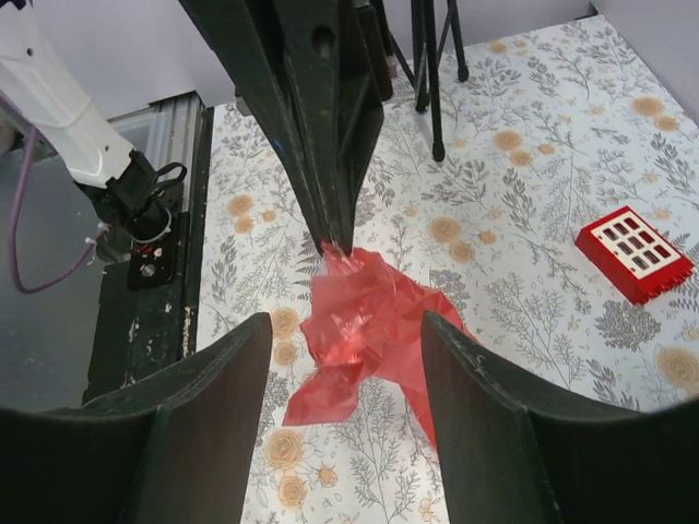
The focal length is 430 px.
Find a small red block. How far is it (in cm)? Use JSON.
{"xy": [627, 250], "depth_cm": 46.5}
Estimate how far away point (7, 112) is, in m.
0.729
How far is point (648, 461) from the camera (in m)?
0.042
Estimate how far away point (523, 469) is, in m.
0.063
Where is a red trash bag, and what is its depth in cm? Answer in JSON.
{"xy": [360, 330], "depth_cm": 14.2}
